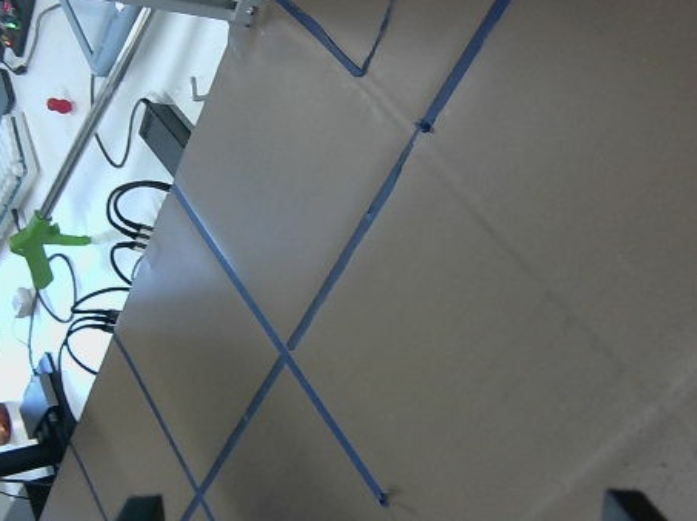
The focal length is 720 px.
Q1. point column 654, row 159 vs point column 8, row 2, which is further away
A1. Point column 8, row 2.

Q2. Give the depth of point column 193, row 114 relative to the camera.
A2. 84.2 centimetres.

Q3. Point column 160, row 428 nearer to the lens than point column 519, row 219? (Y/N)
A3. N.

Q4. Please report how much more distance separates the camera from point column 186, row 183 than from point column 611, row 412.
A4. 30.4 centimetres.

